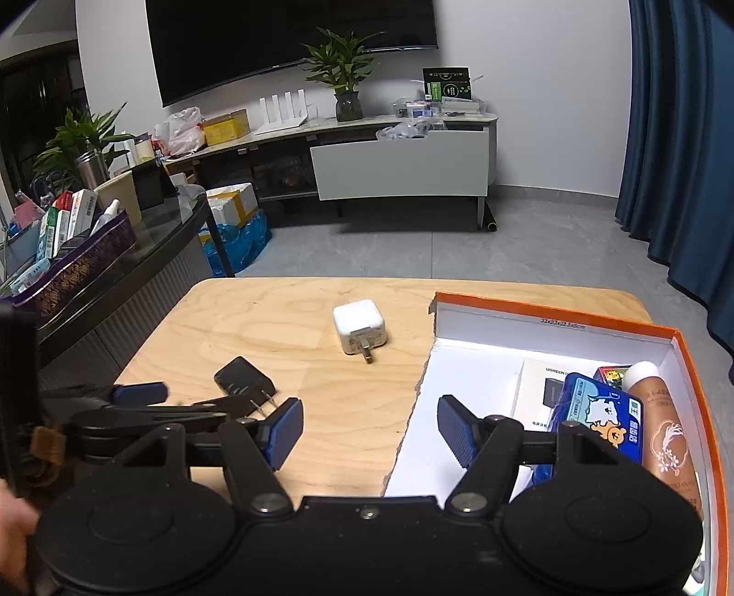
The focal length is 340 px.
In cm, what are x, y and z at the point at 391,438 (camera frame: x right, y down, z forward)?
(1.5, 8.1, 23.0)

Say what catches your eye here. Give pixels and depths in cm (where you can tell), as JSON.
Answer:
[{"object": "blue packet", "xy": [597, 420], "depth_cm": 14.6}, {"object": "dark counter", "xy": [142, 270], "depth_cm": 39.3}, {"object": "white carton", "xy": [539, 381], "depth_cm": 21.4}, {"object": "brown tube", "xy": [665, 431]}, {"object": "orange-rimmed box", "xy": [528, 321], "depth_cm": 25.7}]

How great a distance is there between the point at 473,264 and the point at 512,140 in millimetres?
733

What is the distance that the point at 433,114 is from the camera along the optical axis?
1.039 metres

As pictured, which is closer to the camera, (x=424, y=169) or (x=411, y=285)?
(x=411, y=285)

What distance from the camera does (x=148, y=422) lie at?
5.32 inches

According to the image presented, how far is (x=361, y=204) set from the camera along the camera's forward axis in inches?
60.88

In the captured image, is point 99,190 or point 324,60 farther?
point 324,60

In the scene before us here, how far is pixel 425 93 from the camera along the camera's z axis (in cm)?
117.1

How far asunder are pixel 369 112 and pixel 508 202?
76.7cm

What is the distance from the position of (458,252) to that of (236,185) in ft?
2.941

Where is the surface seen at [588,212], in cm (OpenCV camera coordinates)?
(106.7, -54.0, 135.9)

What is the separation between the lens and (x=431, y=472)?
0.669 feet

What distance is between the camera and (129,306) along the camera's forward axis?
1.436ft

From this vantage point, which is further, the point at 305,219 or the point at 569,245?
the point at 305,219

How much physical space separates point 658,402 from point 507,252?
1.045m

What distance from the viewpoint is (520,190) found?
1.447 m

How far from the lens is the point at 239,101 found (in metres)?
1.313
